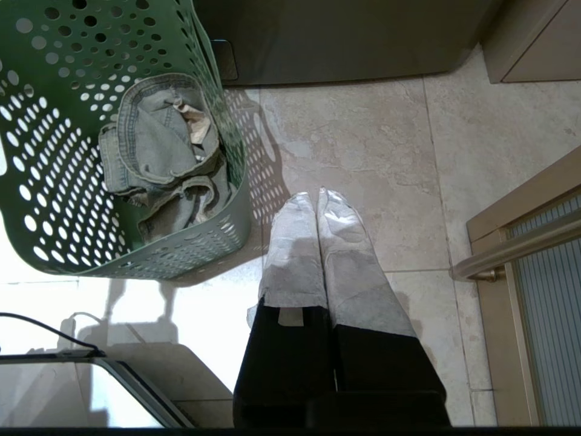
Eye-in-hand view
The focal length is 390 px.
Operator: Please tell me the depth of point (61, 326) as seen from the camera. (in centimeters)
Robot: approx. 65.3 centimeters
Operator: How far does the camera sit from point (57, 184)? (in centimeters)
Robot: approx. 51.4 centimeters
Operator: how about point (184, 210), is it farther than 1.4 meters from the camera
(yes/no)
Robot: no
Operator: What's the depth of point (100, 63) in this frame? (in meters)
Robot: approx. 0.604 meters
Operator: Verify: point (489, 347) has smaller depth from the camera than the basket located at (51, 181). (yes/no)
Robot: no
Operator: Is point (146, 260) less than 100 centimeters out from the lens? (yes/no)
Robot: yes
